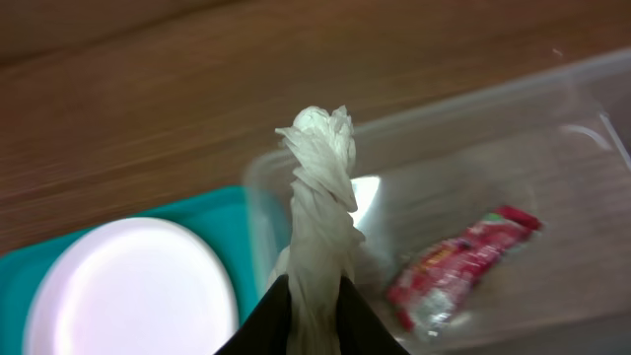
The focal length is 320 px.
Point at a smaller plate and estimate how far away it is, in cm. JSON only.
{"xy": [134, 297], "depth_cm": 29.0}
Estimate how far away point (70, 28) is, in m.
0.342
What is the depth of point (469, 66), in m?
0.306
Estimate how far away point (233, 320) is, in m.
0.265
